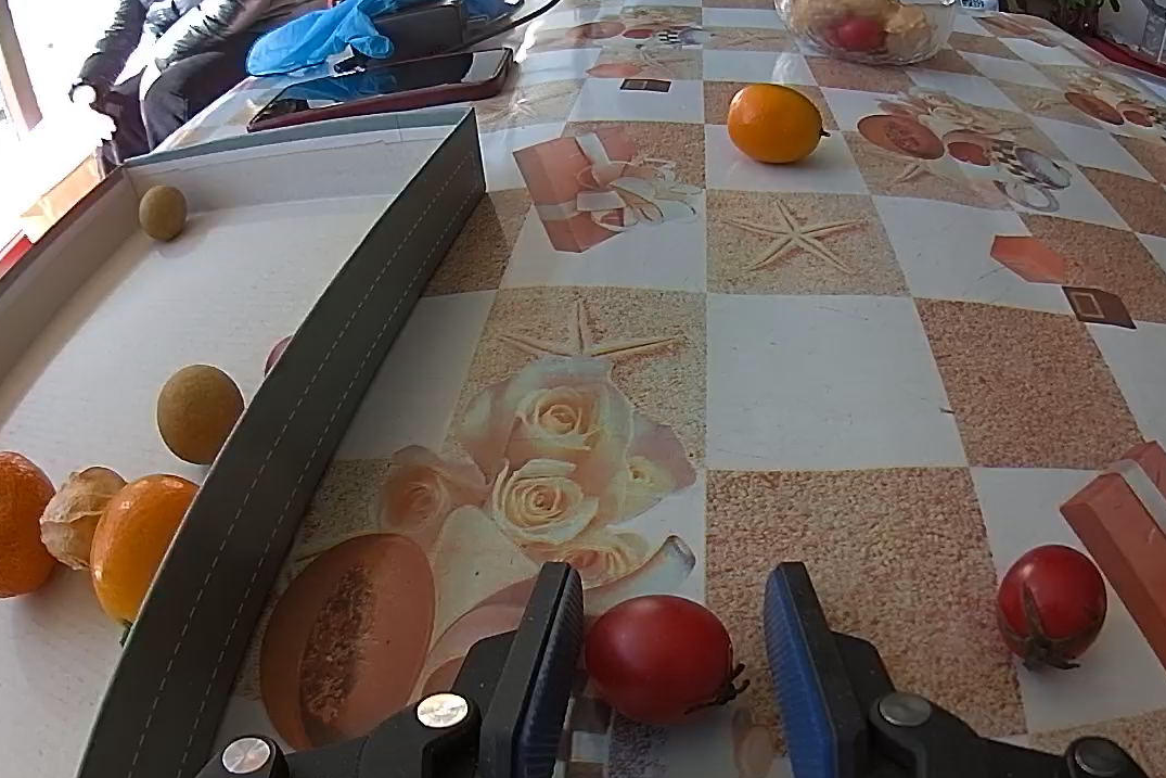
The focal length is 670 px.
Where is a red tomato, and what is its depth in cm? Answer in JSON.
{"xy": [660, 654], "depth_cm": 10.1}
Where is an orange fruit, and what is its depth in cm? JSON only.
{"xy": [135, 532], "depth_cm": 9.8}
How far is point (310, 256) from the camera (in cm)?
21.3
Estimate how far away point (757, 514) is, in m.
0.142
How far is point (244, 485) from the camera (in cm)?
11.5
